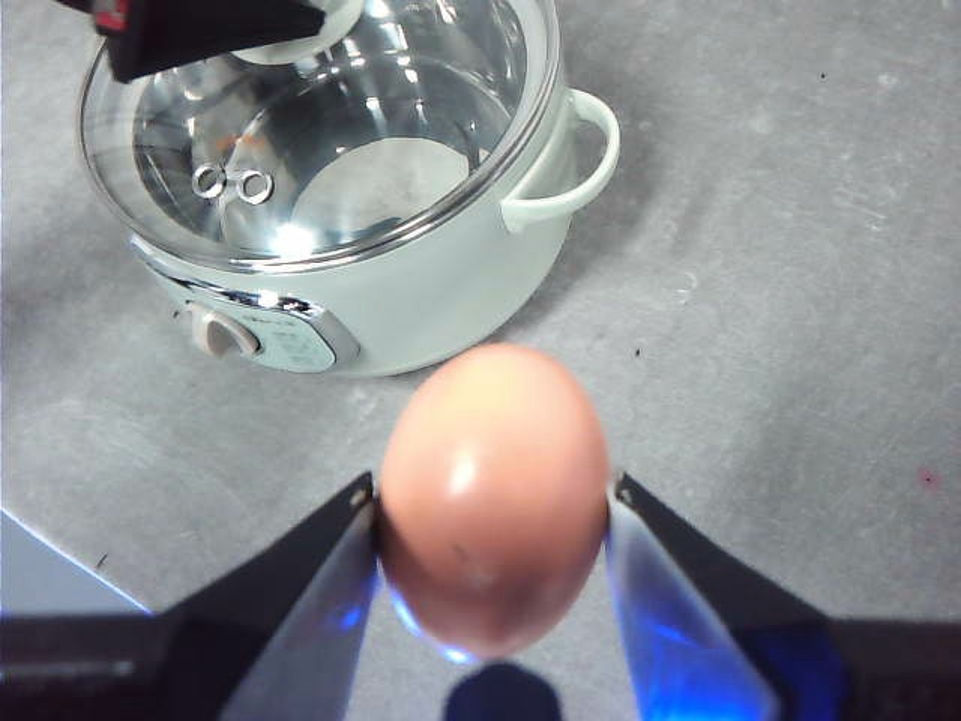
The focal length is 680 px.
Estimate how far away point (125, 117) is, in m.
0.352
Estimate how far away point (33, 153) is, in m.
0.532
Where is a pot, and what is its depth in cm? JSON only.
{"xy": [349, 206], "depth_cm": 42.3}
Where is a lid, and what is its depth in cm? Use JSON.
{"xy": [245, 158], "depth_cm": 42.5}
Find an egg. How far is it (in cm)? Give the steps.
Location: (496, 472)
Opposite edges: (494, 344), (494, 657)
Size in the image = 657 - 344 = 313 px
Physical size ≈ 5.3 cm
Depth = focal length · physical size / size in the image = 680 · 5.3 / 313 = 11.5 cm
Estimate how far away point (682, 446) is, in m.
0.371
